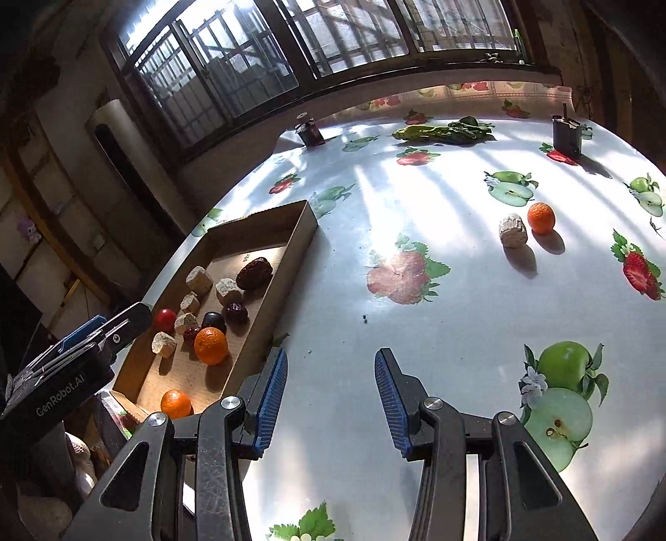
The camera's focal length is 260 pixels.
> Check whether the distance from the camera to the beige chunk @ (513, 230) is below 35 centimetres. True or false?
true
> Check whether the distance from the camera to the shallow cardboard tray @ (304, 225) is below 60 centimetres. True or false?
true
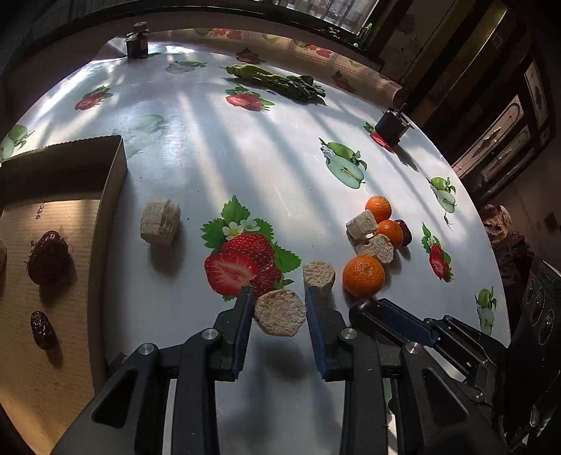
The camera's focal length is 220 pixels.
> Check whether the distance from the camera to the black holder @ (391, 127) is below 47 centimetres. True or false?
true
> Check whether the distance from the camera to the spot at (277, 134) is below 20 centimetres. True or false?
false
